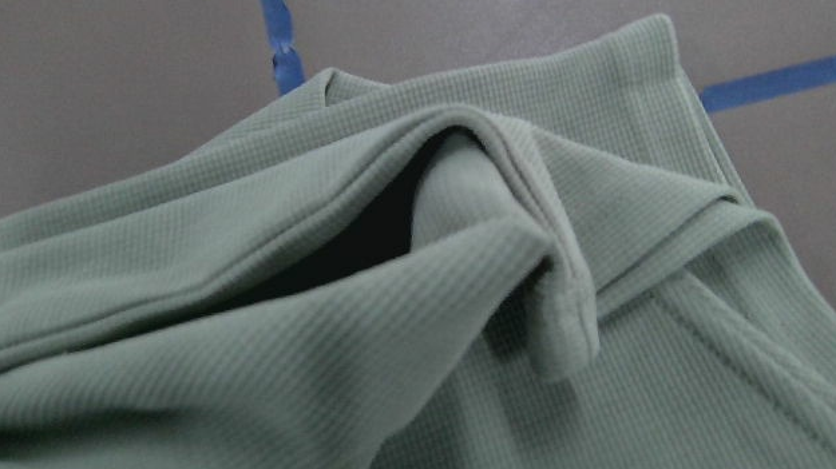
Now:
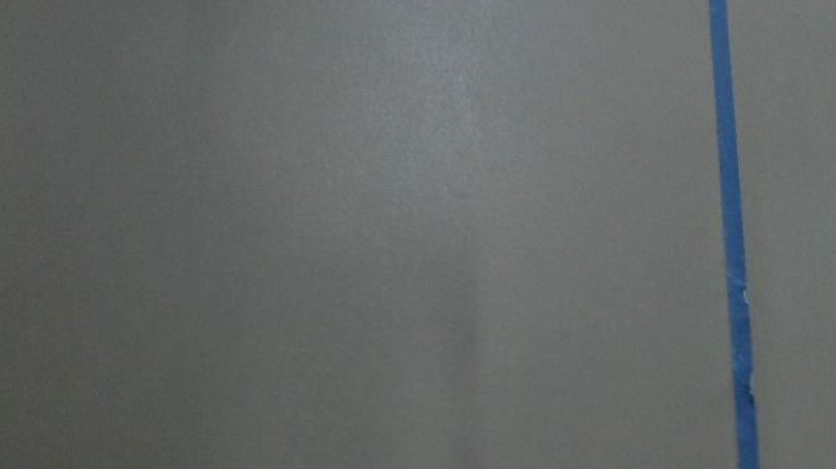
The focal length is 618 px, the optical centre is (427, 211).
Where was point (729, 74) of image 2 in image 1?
out of view
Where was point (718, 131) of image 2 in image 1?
out of view
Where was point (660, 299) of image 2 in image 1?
out of view
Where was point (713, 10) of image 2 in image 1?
out of view
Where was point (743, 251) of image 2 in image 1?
out of view
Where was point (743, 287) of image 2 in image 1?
out of view
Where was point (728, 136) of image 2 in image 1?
out of view
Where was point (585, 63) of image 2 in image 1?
out of view
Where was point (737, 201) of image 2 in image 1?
out of view
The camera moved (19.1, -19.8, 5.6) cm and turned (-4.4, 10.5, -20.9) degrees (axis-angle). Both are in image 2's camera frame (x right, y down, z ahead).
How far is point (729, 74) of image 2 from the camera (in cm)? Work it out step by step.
Same point in image 1: out of view, so can't triangulate
Depth by eye ≈ 30.2 cm
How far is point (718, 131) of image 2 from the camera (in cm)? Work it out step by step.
Same point in image 1: out of view, so can't triangulate
Depth by eye ≈ 29.1 cm
